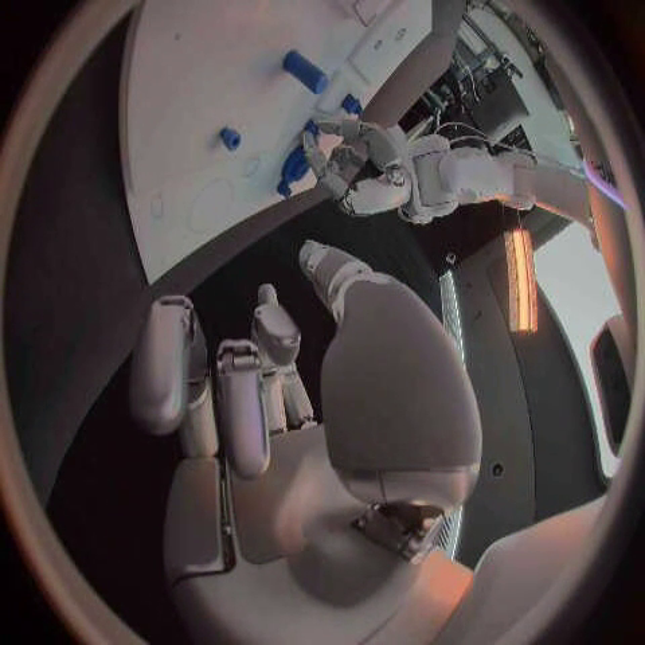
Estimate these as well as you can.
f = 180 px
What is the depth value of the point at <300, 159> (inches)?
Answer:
9.2
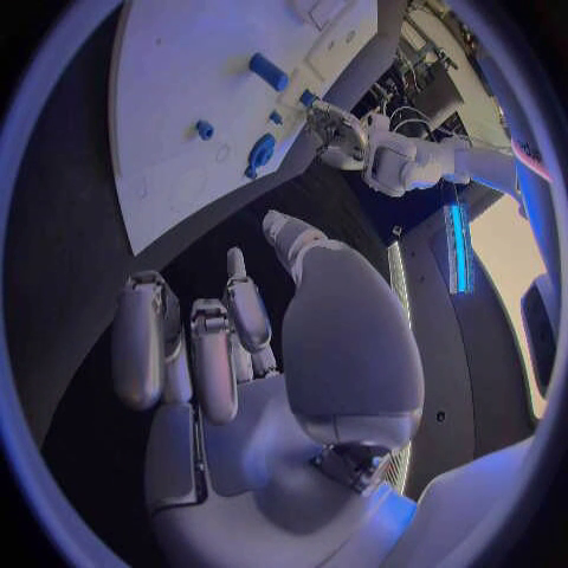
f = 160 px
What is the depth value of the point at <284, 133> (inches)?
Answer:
11.0
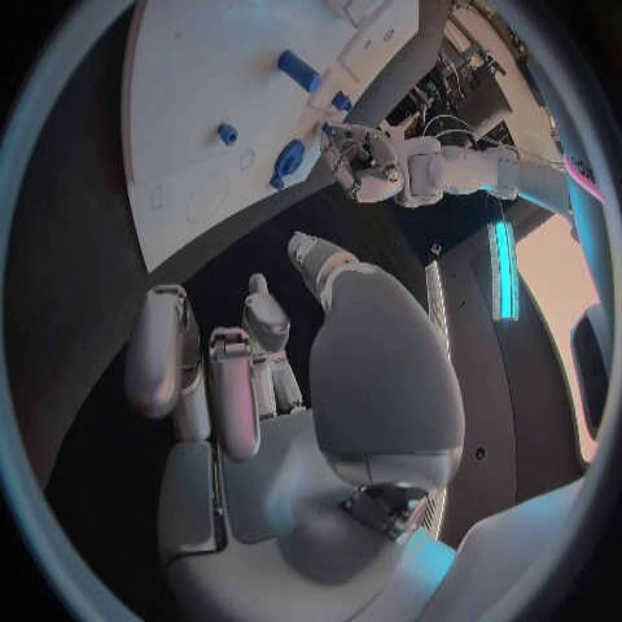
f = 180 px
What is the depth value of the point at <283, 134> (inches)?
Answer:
7.6
